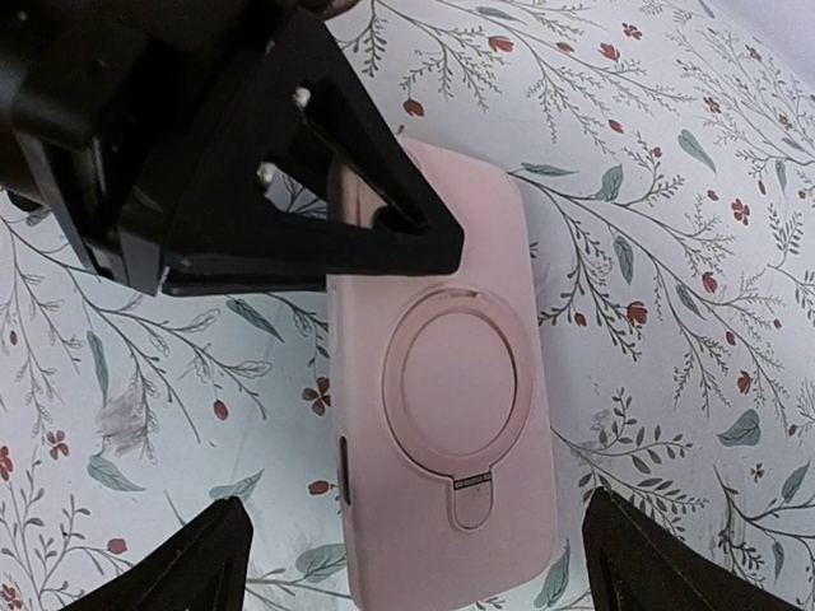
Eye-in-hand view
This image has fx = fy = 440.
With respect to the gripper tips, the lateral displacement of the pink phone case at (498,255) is 29mm right.
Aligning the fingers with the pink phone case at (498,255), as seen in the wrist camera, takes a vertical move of 40mm up.
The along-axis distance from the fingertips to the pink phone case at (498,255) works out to 75mm.
